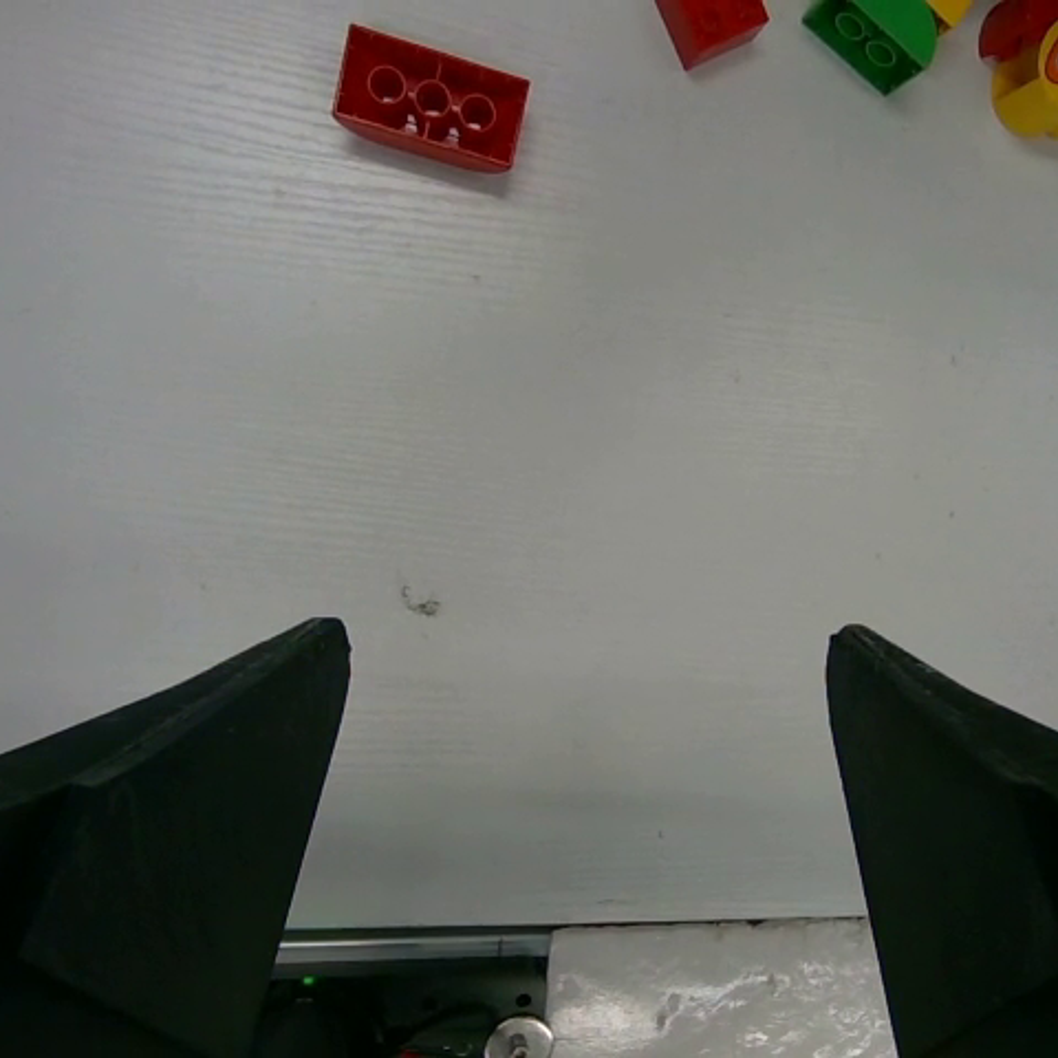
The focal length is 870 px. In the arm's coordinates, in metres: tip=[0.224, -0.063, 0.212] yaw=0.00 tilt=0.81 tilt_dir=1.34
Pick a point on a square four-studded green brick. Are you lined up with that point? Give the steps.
Square four-studded green brick: at (882, 38)
Where the gripper would land, going straight down: (482, 537)
Offset right in the picture ≈ 0.150 m
Offset up in the picture ≈ 0.194 m
Picture right, in the arm's axes = (cos(yaw), sin(yaw)) = (cos(0.00), sin(0.00)) = (1.000, 0.000)
Picture up, in the arm's axes = (-sin(yaw), cos(yaw)) = (0.000, 1.000)
Move = offset right × picture right + offset up × picture up = 0.150 × (1.000, 0.000) + 0.194 × (0.000, 1.000) = (0.150, 0.194) m
Target = tip + move = (0.224, -0.063) + (0.150, 0.194) = (0.374, 0.131) m
Length of the move = √(0.150² + 0.194²) = 0.245 m
Lined up (within 0.02 m)? 0.245 ≥ 0.02, so no
